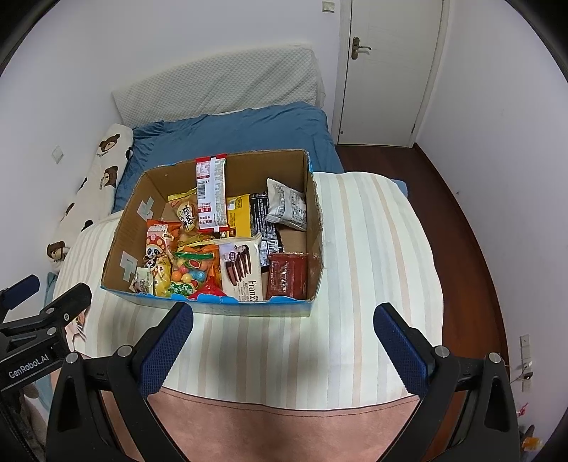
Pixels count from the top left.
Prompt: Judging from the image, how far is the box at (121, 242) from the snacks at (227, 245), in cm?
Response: Best guess: 21.0 cm.

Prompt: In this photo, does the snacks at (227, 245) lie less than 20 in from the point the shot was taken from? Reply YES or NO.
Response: YES

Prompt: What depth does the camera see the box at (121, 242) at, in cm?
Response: 32.1 cm or so.

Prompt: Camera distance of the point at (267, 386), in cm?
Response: Close to 27.6 cm.

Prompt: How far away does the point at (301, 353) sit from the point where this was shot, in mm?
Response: It's roughly 294 mm from the lens.

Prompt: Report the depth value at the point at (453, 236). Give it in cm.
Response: That's 133.9 cm.

